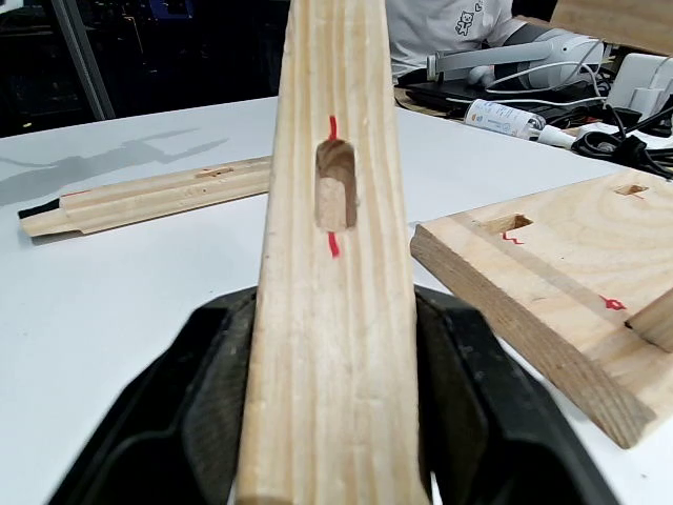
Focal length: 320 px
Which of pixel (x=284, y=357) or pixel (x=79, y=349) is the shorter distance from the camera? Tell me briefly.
Pixel (x=284, y=357), it seems.
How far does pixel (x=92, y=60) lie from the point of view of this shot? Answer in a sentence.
I'd say 111.1 centimetres.
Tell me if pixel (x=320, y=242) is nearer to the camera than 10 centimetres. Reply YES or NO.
YES
